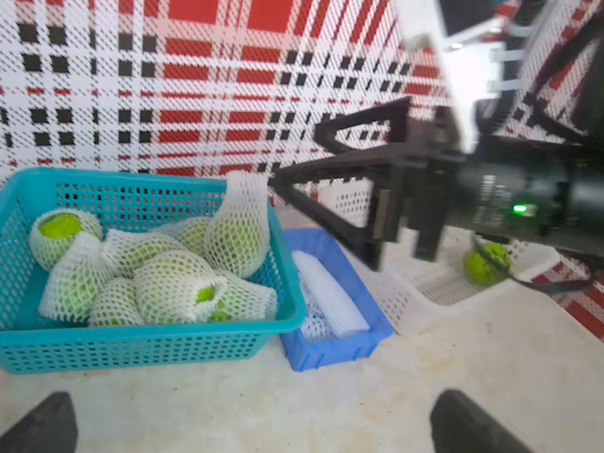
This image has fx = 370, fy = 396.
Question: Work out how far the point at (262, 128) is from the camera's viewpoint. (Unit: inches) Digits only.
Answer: 25.5

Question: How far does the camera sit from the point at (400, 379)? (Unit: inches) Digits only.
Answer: 20.6

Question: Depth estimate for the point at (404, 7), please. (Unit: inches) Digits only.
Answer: 7.9

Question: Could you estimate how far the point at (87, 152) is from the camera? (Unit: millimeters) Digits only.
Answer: 510

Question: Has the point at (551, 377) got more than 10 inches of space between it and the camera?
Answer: Yes.

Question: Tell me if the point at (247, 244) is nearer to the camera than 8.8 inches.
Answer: No.

